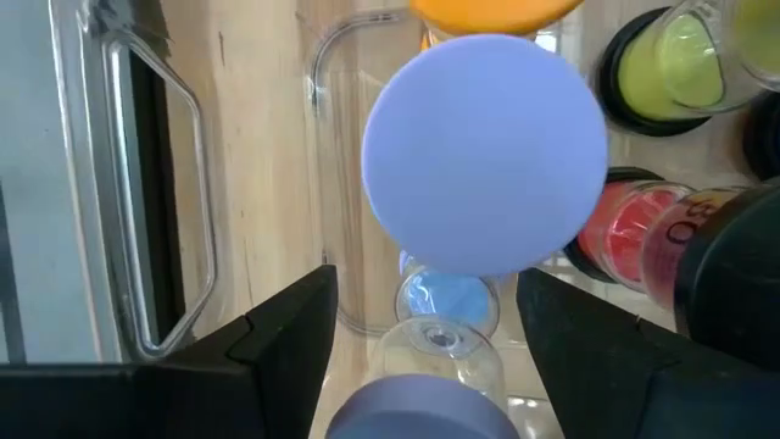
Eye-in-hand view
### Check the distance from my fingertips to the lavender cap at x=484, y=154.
Estimated at 0.05 meters.

